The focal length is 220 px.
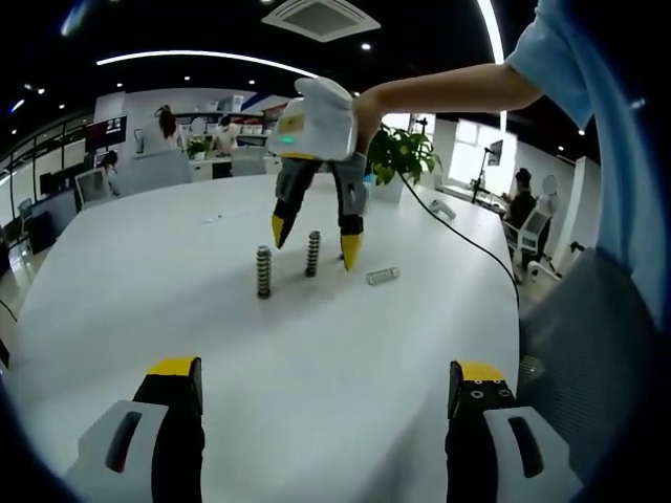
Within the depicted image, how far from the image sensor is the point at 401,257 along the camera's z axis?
1.235 ft

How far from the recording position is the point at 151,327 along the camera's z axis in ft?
0.522

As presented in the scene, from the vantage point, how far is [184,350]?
0.150 metres

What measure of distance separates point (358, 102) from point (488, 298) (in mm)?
336

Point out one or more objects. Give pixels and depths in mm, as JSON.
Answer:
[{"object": "plant", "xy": [405, 154], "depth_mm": 716}]

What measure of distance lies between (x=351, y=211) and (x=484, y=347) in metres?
0.219

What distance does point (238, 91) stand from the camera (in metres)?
4.241

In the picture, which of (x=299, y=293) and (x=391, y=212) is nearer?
(x=299, y=293)

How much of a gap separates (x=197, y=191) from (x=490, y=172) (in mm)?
5600

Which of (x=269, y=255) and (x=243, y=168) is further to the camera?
(x=243, y=168)

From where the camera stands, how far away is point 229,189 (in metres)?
0.737

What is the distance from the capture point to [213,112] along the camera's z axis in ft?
13.344

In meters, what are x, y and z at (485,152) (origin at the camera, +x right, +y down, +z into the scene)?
(2.043, -1.420, 2.119)

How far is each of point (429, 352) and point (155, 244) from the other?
437 millimetres

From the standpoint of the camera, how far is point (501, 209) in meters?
2.203

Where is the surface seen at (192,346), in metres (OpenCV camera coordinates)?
(-0.122, 0.076, 0.157)

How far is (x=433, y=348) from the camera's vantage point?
0.636ft

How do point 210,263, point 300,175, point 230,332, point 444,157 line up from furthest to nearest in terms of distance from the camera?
1. point 444,157
2. point 210,263
3. point 300,175
4. point 230,332
